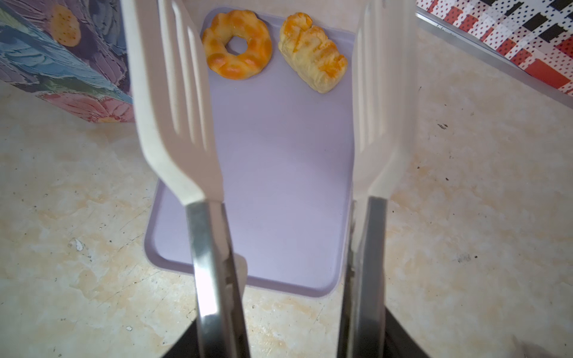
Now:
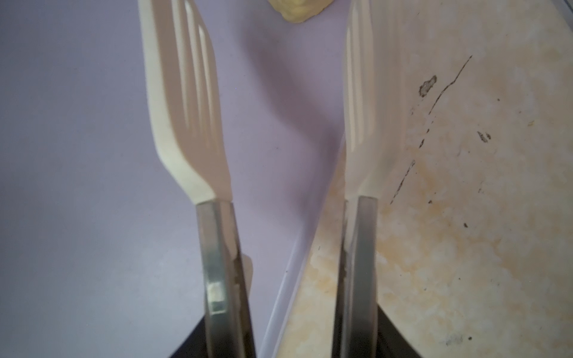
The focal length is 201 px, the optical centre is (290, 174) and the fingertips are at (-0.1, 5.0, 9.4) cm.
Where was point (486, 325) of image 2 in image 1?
[486, 246]
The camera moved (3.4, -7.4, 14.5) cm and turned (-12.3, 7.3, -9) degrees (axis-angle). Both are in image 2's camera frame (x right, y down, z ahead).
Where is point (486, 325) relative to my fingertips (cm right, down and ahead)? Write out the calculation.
Same point in image 1: (486, 246)
Lens distortion: small
With the camera's turn undone = (486, 246) rotated by (12.3, -7.3, 9) degrees = (424, 219)
Parallax in y = 219 - 325 = -106 px
Pixels from centre = 219 - 174 = 45 px
Depth = (focal length * move down - pixels from centre * move ahead) / parallax = (201 * (-7.4) - 45 * 14.5) / (-106) = (-1487.4 - 652.5) / (-106) = -2139.9 / (-106) = 20.2 cm
Right of the camera ~ 19.8 cm
Down from the camera ~ 14.3 cm
From the fingertips = (right, down, depth) - fingertips = (19.8, 14.3, 20.2) - (-0.1, 5.0, 9.4) = (19.9, 9.3, 10.8) cm
Between the fingers? no
